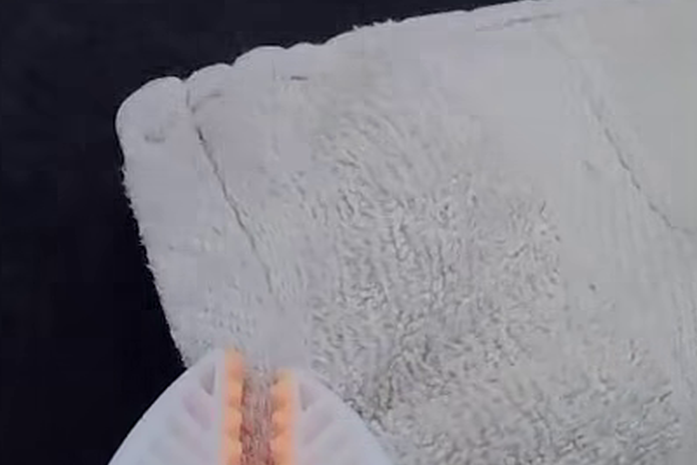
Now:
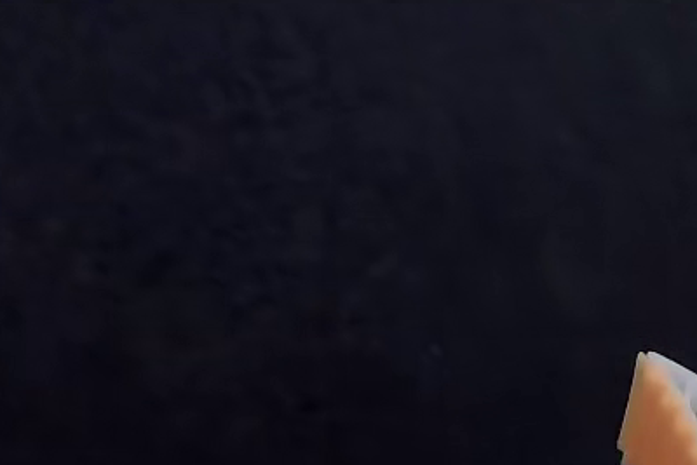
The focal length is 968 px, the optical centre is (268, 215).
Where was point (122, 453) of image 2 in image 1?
out of view
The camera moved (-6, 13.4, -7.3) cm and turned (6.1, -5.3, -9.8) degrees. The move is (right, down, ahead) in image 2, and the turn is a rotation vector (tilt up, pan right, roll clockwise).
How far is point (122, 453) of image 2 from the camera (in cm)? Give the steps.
In image 1: out of view, so can't triangulate
Depth by eye ≈ 15.5 cm
